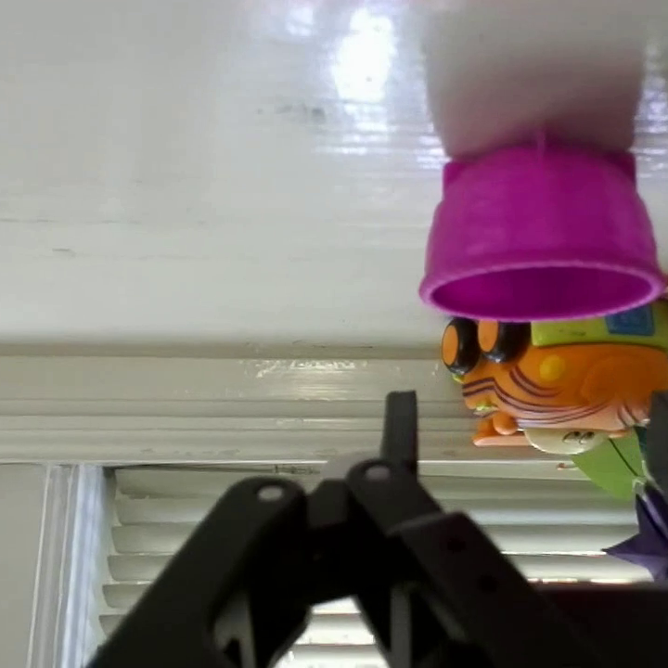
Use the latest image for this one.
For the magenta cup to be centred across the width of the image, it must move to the left.
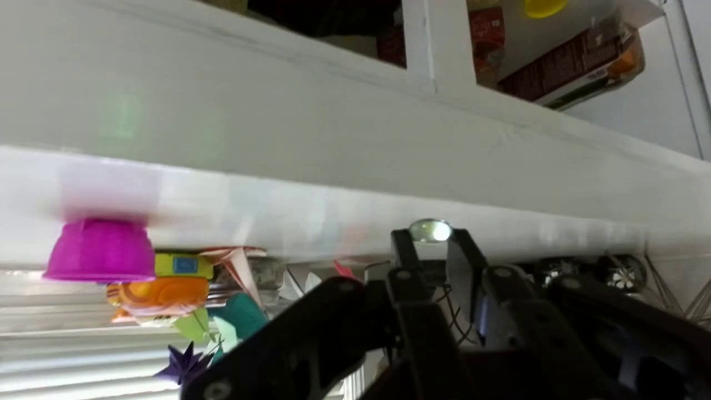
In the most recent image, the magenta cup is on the left.
